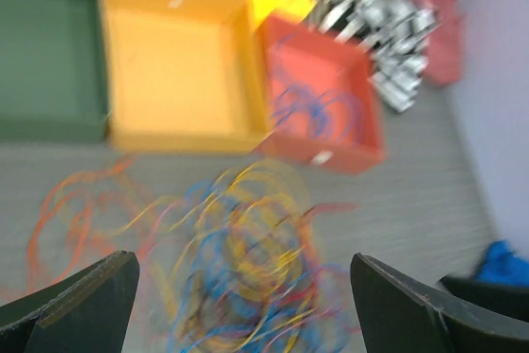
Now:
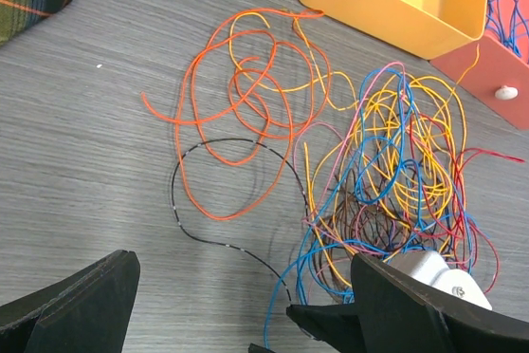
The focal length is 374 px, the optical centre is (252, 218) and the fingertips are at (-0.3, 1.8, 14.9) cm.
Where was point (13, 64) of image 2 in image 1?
out of view
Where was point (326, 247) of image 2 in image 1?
[196, 343]
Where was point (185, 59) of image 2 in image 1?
[24, 234]
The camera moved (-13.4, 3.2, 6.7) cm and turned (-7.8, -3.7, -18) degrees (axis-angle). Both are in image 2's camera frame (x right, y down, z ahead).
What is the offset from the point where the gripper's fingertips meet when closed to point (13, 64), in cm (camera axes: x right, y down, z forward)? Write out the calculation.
Same point in image 1: out of view, so can't triangulate
Estimated depth ≈ 25.4 cm
Right of the camera ≈ -16.5 cm
Down from the camera ≈ -10.6 cm
From the fingertips = (right, down, depth) - fingertips = (-16.5, -10.6, 25.4) - (-0.3, 1.8, 14.9) = (-16.2, -12.4, 10.5) cm
Between the fingers? no
